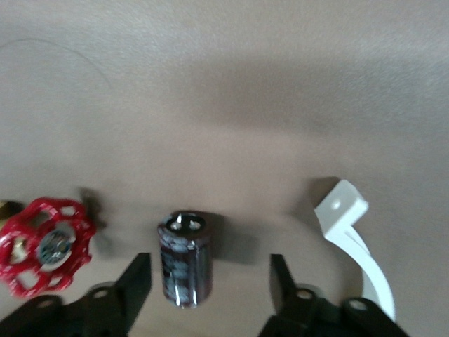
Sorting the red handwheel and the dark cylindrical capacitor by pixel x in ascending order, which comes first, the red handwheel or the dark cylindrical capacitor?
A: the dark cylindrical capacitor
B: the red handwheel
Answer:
B
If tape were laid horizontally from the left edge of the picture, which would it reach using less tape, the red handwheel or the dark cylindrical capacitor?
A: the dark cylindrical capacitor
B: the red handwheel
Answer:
B
